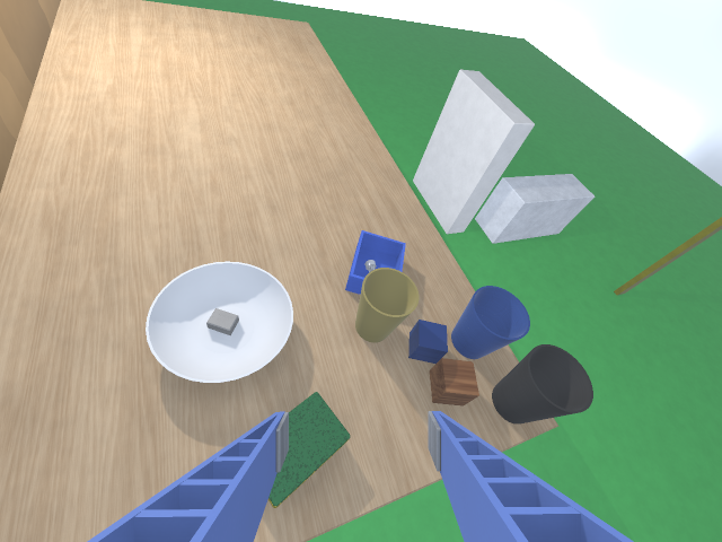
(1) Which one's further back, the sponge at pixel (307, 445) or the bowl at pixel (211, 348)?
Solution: The bowl
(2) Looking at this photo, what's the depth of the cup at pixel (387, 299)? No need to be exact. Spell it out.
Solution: Fifty-four centimetres
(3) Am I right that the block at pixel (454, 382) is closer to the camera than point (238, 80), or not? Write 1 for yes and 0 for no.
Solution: 1
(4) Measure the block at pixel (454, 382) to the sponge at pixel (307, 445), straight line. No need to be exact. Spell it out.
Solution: Twenty-one centimetres
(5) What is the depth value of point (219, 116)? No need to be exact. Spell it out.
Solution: Eighty centimetres
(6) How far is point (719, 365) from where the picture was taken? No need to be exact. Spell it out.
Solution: One hundred eighty-nine centimetres
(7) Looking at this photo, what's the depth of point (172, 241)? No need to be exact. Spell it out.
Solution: Fifty-six centimetres
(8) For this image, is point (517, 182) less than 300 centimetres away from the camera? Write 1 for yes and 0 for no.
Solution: 1
